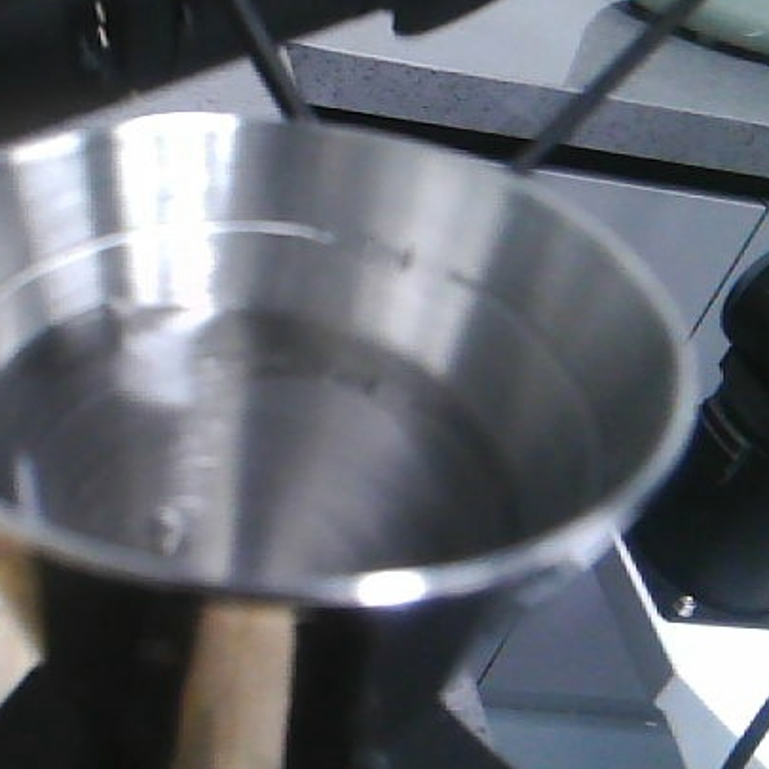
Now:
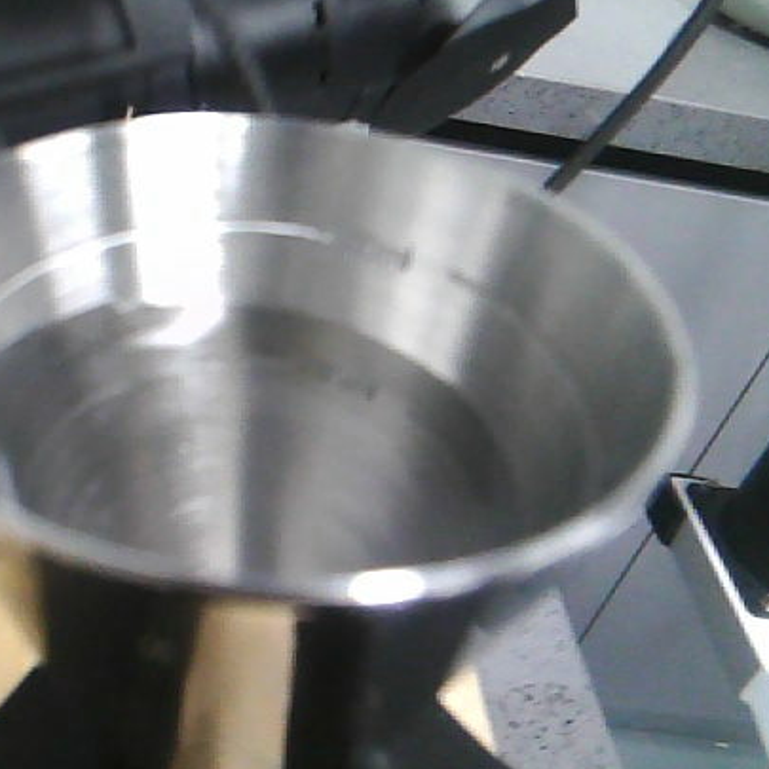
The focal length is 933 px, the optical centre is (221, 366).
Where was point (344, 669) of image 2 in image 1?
on the gripper
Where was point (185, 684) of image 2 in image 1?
on the gripper
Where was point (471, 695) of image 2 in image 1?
hidden
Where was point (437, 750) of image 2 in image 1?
on the gripper
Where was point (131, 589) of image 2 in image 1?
on the gripper
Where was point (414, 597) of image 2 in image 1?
on the gripper
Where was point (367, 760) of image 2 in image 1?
on the gripper
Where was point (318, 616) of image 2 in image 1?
on the gripper
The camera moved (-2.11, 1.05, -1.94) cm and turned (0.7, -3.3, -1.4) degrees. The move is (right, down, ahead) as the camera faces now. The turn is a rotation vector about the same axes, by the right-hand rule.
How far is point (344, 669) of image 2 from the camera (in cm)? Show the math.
In image 1: it moves with the camera, so can't triangulate
Depth by eye ~ 5.8 cm
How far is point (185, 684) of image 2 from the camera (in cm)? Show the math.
In image 1: it moves with the camera, so can't triangulate
Depth by eye ~ 6.0 cm
